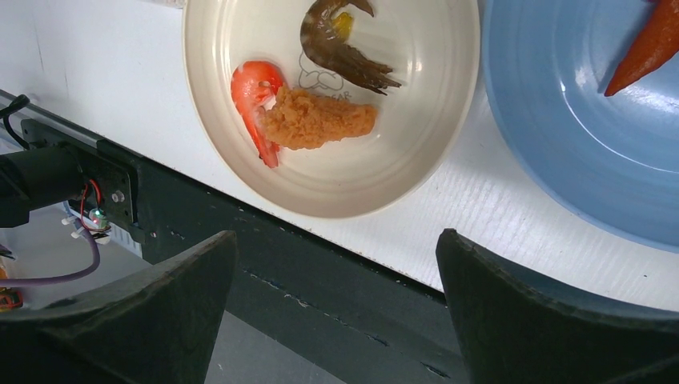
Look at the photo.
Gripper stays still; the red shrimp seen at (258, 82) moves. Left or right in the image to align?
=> right
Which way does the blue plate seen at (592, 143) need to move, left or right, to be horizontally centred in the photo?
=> left
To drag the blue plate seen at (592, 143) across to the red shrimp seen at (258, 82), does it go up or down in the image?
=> up
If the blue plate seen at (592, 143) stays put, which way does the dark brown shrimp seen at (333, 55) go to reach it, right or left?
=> right
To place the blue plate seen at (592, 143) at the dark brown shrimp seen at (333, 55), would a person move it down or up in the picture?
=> up
